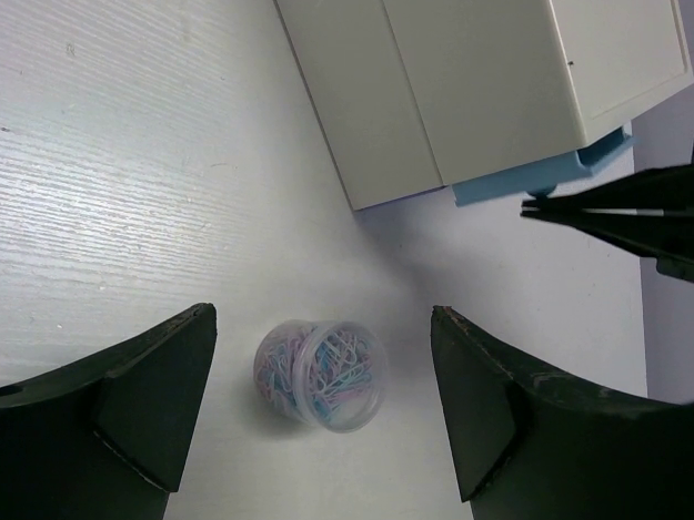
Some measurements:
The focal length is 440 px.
* **viewer distance to the spot at pixel 450,379:** 12.3 cm
* **the spot at pixel 342,330 depth beyond the spot at pixel 71,421:** 17.2 cm
* **closer to camera (the spot at pixel 679,173 vs the spot at pixel 245,144):** the spot at pixel 679,173
* **the spot at pixel 429,451 z distance from camera:** 34.1 cm
* **3D distance between the spot at pixel 71,421 and the spot at pixel 429,451:** 31.9 cm
